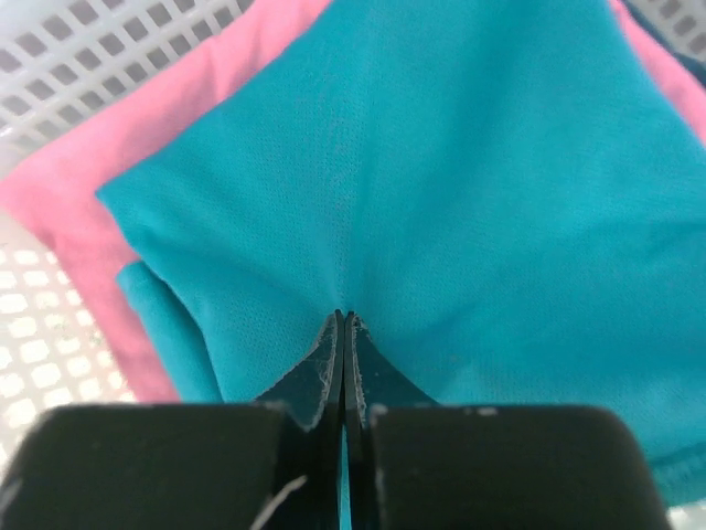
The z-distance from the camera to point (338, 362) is 10 cm.
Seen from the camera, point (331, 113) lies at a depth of 16 cm.
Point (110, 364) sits 17 cm from the camera.
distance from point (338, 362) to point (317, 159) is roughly 8 cm
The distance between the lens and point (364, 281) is 15 cm.
